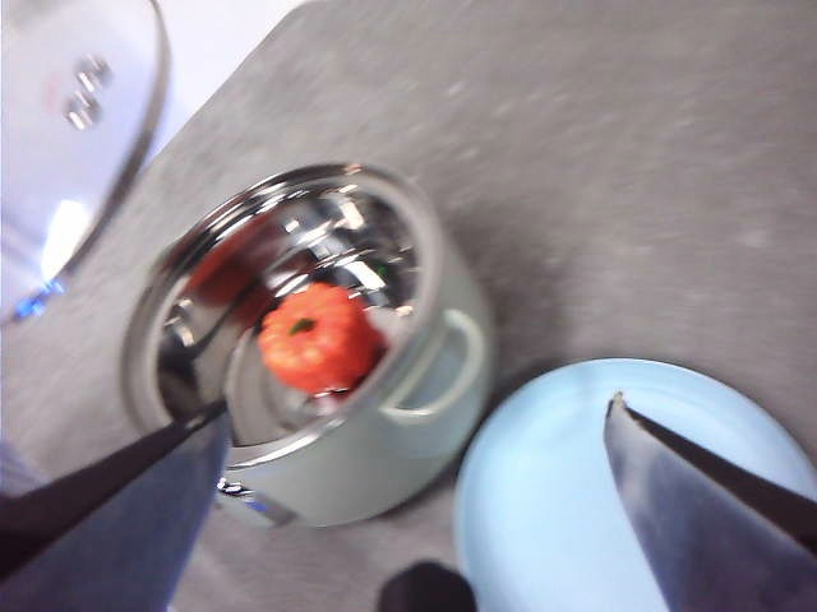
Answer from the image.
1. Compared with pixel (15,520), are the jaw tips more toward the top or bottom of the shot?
top
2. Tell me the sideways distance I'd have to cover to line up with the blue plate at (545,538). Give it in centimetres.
8 centimetres right
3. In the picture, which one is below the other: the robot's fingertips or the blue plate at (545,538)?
the blue plate at (545,538)
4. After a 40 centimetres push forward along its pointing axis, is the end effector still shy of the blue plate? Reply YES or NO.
NO
